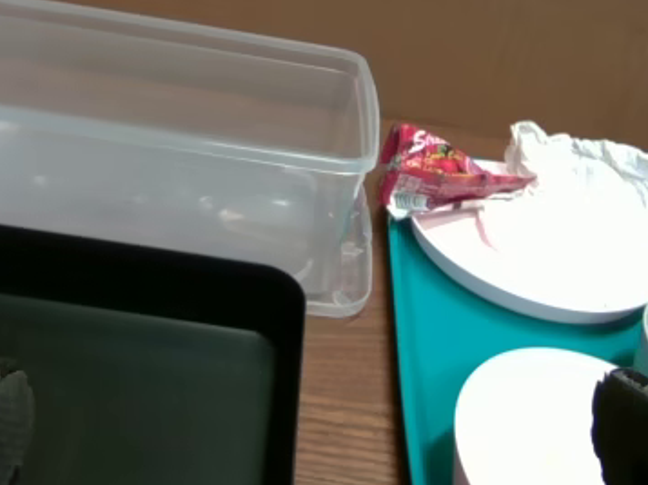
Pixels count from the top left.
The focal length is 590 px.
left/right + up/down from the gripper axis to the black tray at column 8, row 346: 15.2 centimetres to the left and 12.8 centimetres down
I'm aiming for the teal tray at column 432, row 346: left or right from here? right
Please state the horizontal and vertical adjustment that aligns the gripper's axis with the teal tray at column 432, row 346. 6.7 centimetres to the right and 16.1 centimetres down
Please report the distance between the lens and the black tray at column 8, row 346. 29.1 centimetres
